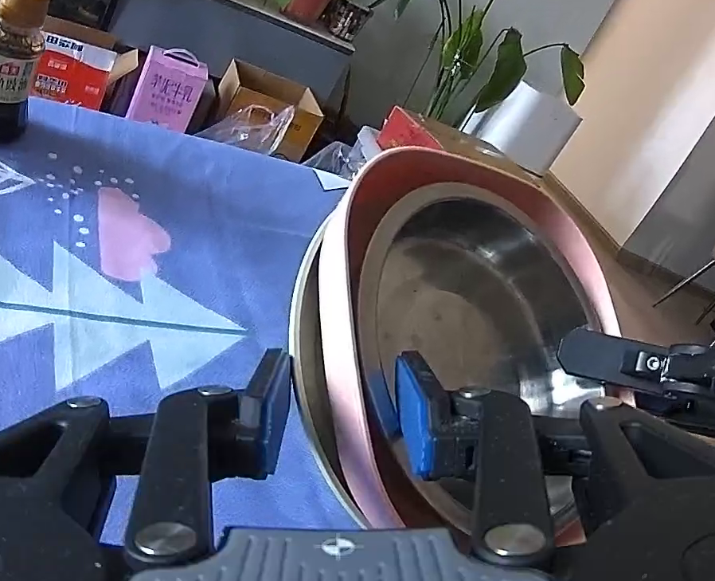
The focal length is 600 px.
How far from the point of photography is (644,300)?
2.410 m

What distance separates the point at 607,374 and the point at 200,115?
4.300 feet

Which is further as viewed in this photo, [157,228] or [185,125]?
[185,125]

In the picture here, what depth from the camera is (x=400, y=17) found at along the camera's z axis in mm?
1581

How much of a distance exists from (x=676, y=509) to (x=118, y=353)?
0.229 meters

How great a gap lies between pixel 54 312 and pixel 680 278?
325.8cm

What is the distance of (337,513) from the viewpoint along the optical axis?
0.239m

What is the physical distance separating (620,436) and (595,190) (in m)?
3.010

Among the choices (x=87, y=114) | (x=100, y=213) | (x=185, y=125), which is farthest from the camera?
(x=185, y=125)

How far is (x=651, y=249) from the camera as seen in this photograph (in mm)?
2728

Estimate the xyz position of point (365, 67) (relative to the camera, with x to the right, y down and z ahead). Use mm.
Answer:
(25, -642, 1648)

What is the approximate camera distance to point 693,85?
2.365 metres

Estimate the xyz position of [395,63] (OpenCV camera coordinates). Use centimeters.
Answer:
(11.5, -66.2, 166.5)

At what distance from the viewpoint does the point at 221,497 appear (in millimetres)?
217

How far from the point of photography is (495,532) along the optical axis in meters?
0.064

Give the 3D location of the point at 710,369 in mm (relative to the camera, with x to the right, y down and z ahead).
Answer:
(106, 26, 156)

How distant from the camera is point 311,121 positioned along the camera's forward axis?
135.0cm

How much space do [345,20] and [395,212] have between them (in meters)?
1.453

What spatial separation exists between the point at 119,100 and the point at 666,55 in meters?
2.504

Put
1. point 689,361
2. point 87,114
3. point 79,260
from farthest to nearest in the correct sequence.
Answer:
1. point 87,114
2. point 79,260
3. point 689,361

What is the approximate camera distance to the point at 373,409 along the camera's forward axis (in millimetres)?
132

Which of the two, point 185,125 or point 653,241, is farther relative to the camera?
point 653,241
